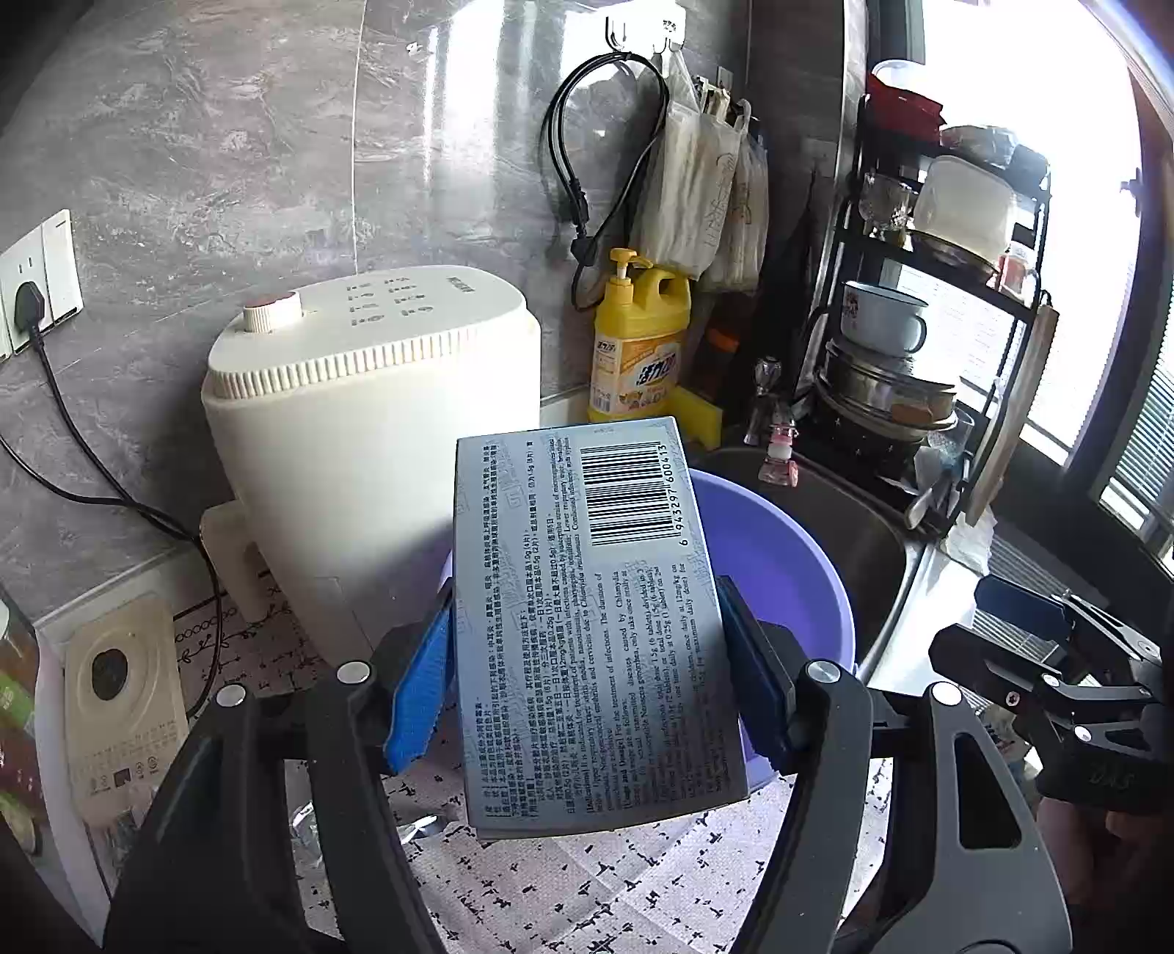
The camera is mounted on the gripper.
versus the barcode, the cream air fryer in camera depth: farther
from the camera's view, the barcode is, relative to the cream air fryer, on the right.
